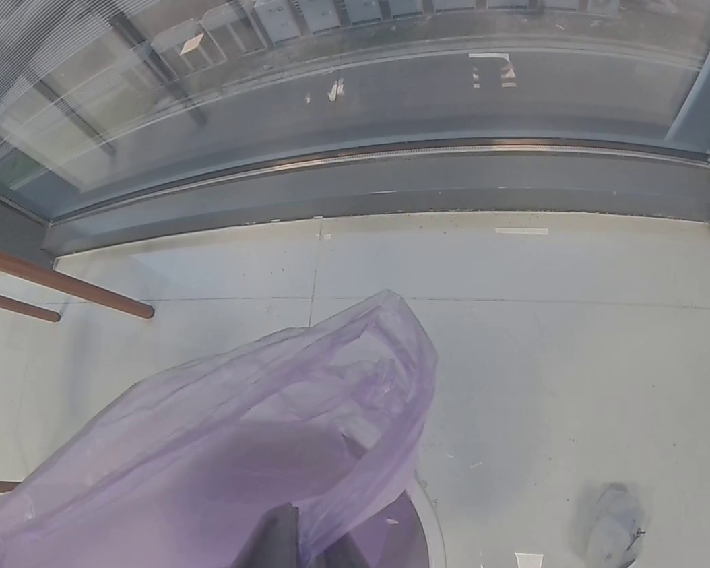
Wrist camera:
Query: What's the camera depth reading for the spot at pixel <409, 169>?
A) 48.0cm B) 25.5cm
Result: A
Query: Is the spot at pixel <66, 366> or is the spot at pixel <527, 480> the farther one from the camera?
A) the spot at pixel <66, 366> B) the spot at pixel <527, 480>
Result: A
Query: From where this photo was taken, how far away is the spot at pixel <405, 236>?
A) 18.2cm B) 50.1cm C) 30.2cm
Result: B
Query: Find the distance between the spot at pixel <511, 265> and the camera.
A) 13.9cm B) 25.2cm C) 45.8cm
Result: C
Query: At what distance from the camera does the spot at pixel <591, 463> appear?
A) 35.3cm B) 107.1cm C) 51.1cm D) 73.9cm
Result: A
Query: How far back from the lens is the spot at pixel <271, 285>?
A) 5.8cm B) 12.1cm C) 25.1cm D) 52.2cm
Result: D
